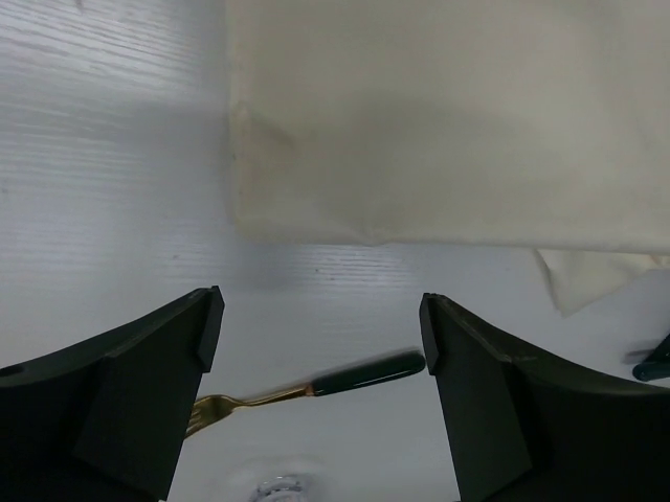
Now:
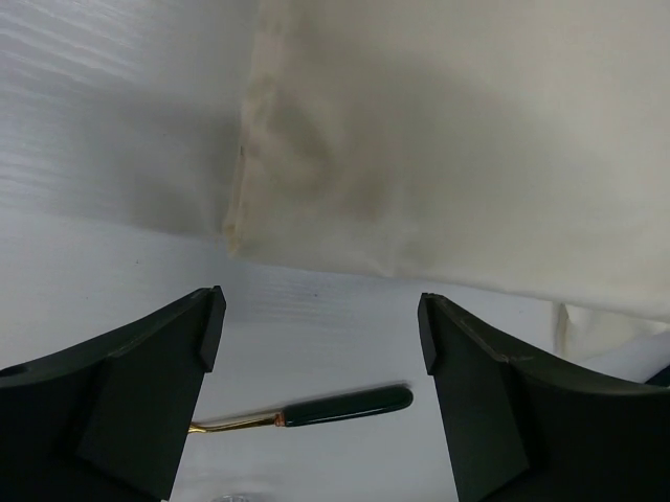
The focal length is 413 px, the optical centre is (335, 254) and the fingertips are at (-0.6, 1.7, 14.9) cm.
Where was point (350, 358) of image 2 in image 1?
[359, 325]
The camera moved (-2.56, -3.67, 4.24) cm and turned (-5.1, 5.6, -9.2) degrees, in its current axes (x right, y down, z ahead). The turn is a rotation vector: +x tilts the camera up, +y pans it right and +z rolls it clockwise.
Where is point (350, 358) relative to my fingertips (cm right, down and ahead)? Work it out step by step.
Match in image 1: (359, 325)
Lens distortion: small
With the camera's turn undone = (359, 325) rotated by (5.1, -5.6, 9.2) degrees = (310, 287)
Disparity in y = 287 - 358 = -71 px
Pixels from centre = 287 - 254 = 33 px
Depth = (focal length * move down - pixels from centre * move ahead) / disparity = (413 * (-3.67) - 33 * 4.24) / (-71) = (-1515.71 - 139.92) / (-71) = -1655.63 / (-71) = 23.3 cm
Right of the camera = (x - centre x) * depth / focal length = (350 - 335) * 23.3 / 413 = 0.8 cm
Down from the camera = (y - centre y) * depth / focal length = (358 - 254) * 23.3 / 413 = 5.9 cm
From the fingertips = (right, down, depth) - fingertips = (0.8, 5.9, 23.3) - (-0.6, 1.7, 14.9) = (1.4, 4.2, 8.4) cm
Would the fingertips close on that exact spot? no
